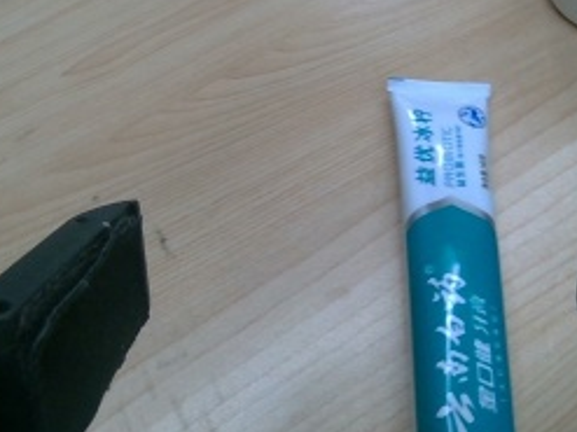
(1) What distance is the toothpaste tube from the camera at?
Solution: 7 inches
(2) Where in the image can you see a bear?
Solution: No bear in this image
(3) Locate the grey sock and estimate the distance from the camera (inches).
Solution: Grey sock not found
